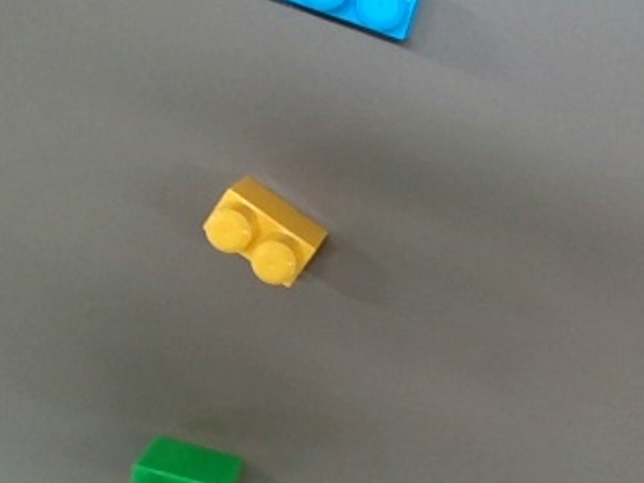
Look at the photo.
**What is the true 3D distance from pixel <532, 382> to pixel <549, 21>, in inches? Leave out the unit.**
9.2

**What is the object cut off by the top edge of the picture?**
It is a blue plastic toy brick with round studs.

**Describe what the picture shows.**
A small yellow two-stud brick sits on a grey surface, with a blue brick partly visible at the top edge and a green one partly visible at the bottom.

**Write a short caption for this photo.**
Colourful plastic toy bricks lie spread out on a plain grey surface.

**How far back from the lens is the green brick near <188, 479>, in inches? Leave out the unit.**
21.4

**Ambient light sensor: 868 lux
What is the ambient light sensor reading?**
868 lux

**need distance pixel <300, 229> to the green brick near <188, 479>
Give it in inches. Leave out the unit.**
7.4

